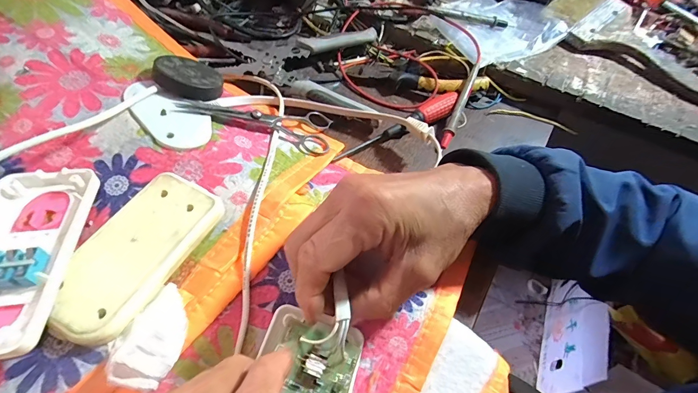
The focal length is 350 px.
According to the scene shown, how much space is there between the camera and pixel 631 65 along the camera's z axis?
0.431m

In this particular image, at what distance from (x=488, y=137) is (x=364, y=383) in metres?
0.296

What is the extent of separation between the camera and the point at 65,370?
19.3 cm

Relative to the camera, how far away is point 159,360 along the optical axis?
0.189m

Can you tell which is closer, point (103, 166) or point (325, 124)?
point (103, 166)

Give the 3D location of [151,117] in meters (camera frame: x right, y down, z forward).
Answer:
(-0.160, -0.064, 0.283)

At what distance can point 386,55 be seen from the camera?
0.433 m

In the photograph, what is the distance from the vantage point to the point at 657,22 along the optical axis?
1.570ft

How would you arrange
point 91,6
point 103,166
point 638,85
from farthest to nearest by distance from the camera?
1. point 638,85
2. point 91,6
3. point 103,166

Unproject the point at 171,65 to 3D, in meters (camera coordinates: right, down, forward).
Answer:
(-0.157, -0.116, 0.308)

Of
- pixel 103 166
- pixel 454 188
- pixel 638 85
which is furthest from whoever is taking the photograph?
pixel 638 85

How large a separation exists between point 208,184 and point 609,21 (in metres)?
0.515

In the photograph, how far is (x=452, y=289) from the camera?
261mm

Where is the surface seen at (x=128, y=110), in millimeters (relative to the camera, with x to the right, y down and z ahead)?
(-178, -70, 282)

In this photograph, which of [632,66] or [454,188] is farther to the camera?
[632,66]

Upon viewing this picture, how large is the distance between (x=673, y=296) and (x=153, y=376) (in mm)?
372

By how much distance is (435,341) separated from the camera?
9.18 inches

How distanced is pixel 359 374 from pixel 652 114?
41.8 cm

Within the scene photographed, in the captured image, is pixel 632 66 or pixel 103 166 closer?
pixel 103 166

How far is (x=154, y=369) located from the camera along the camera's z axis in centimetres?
18.8

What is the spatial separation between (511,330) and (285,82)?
3.518ft

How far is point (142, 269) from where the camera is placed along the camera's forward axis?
8.54 inches

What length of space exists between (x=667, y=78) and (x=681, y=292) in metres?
0.288
